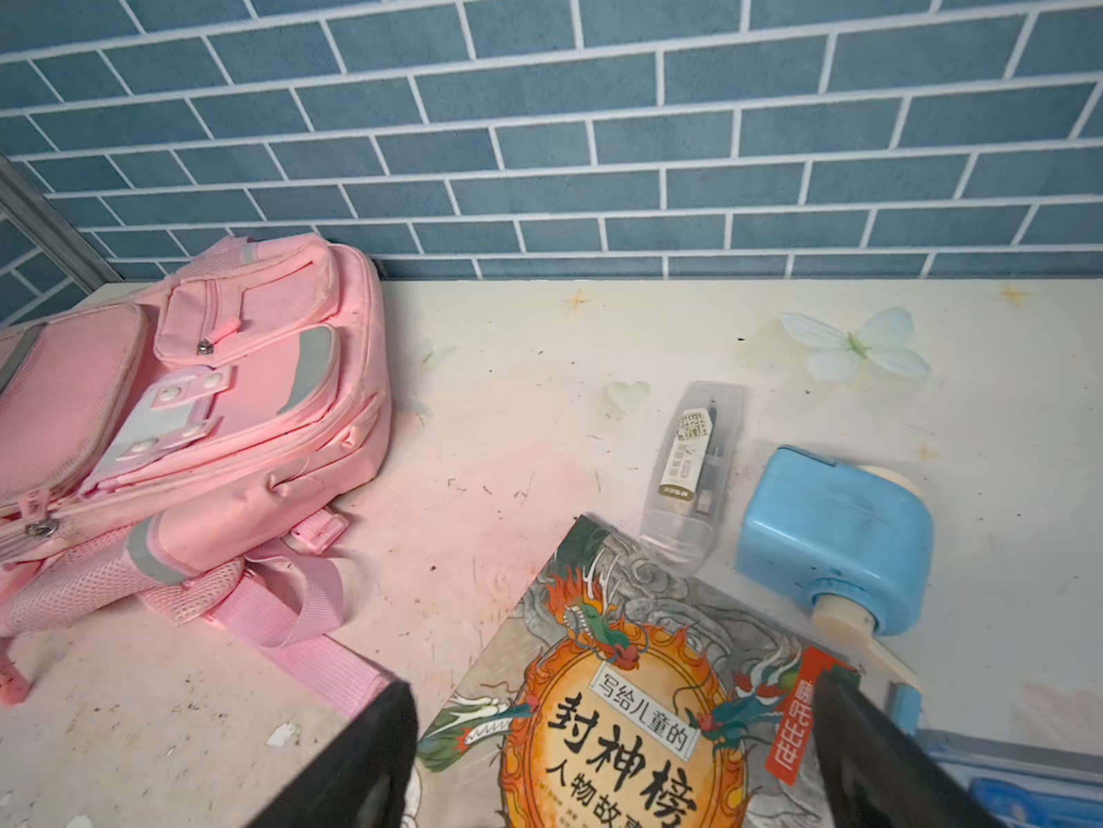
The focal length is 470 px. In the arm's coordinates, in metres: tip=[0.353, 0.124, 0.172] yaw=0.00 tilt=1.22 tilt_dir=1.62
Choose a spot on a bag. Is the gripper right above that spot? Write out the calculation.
Bag: pixel (157, 429)
Spot straight below the gripper: (652, 807)
Offset right in the picture ≈ -0.345 m
Offset up in the picture ≈ 0.212 m
Picture right, in the arm's axes = (cos(yaw), sin(yaw)) = (cos(0.00), sin(0.00)) = (1.000, 0.000)
Picture up, in the arm's axes = (-sin(yaw), cos(yaw)) = (0.000, 1.000)
Move = offset right × picture right + offset up × picture up = -0.345 × (1.000, 0.000) + 0.212 × (0.000, 1.000) = (-0.345, 0.212) m
Goal = tip + move = (0.353, 0.124) + (-0.345, 0.212) = (0.008, 0.336) m
Distance to move = √((-0.345)² + 0.212²) = 0.405 m
Lined up (within 0.02 m)? 0.405 ≥ 0.02, so no
